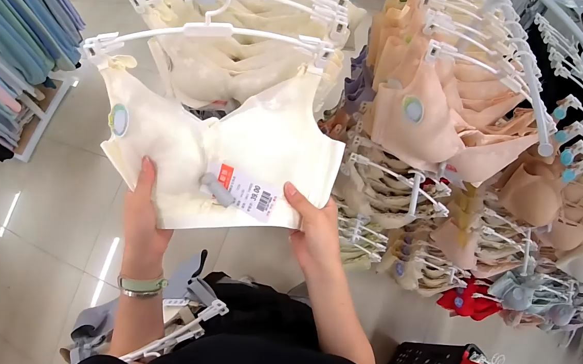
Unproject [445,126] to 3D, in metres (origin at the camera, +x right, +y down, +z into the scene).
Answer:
(0.239, -0.086, 0.435)

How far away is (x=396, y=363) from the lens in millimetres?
1228

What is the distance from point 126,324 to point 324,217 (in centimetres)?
29.7

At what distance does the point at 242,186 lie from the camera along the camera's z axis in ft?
1.173

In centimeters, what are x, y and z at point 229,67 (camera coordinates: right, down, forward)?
(-8.3, -16.8, 43.5)

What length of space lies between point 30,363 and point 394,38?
77.61 inches

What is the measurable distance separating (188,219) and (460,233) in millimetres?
721

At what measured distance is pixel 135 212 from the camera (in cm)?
33.0

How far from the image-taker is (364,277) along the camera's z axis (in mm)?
1410

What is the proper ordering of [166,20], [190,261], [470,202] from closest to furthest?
[166,20], [470,202], [190,261]

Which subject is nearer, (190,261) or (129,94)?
(129,94)

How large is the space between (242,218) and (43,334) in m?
1.519

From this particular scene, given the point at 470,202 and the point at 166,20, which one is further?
the point at 470,202

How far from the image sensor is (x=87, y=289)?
1.225 m

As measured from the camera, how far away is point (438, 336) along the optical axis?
4.995ft

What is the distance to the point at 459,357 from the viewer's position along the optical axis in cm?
89.0

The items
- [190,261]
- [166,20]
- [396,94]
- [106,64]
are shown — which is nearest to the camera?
[106,64]

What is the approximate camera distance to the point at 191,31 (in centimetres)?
28.3

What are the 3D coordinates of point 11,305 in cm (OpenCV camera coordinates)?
(-139.7, 62.9, 105.3)

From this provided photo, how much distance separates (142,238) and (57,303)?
1354 millimetres

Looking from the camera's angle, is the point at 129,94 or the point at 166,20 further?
the point at 166,20

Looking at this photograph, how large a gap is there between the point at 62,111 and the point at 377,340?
2.084 metres

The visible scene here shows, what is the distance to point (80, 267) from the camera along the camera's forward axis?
126.1 cm
